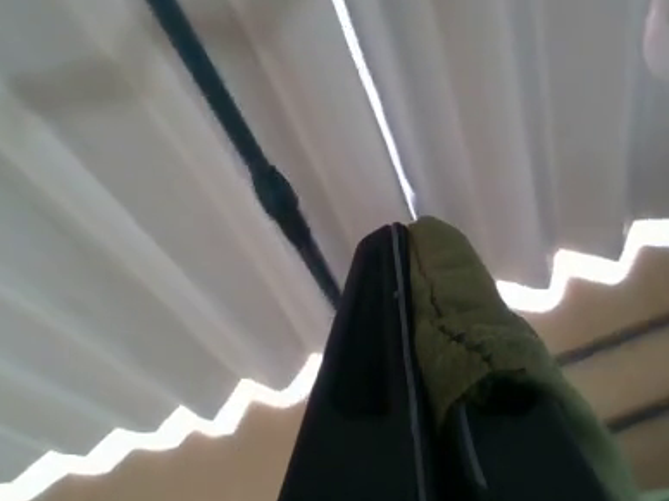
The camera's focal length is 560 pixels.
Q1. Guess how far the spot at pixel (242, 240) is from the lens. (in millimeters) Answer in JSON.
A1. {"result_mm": 956}

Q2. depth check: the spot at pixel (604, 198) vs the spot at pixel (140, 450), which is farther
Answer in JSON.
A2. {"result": "spot at pixel (140, 450)"}

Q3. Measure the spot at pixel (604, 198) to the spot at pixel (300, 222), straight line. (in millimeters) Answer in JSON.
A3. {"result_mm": 740}

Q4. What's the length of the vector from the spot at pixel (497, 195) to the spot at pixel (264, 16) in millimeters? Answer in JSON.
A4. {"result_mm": 510}

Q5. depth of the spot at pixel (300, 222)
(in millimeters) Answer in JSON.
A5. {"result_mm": 563}

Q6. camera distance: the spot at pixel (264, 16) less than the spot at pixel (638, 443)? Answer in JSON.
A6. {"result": true}

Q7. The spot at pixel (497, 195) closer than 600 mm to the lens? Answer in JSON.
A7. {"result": false}

